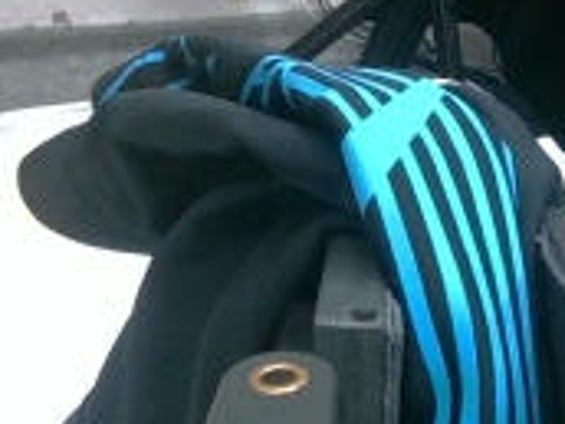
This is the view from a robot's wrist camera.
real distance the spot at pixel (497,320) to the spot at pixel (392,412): 17 mm.
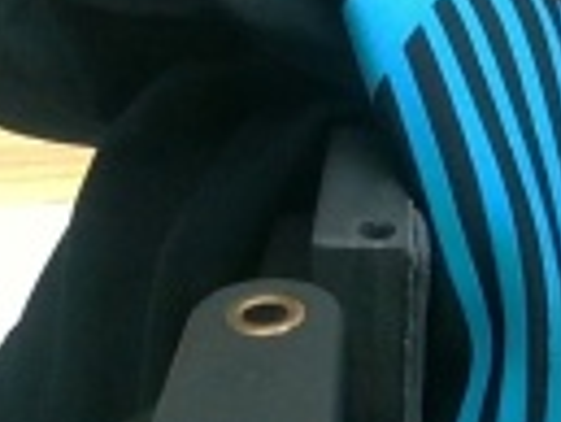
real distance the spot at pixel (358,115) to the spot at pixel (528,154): 18 mm.
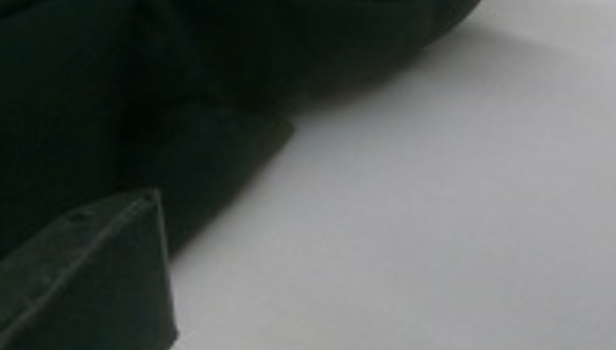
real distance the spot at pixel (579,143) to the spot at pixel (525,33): 78 mm.
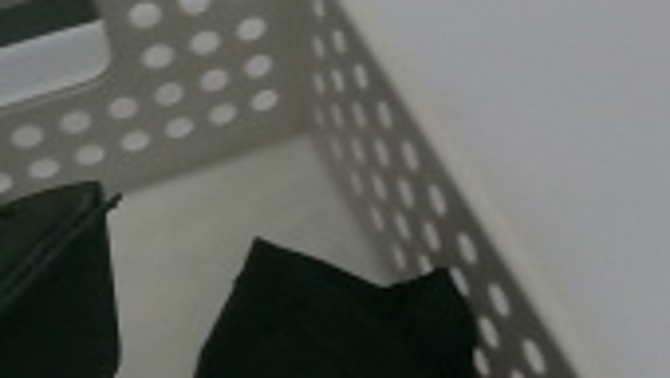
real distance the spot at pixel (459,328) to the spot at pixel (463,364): 9 mm.
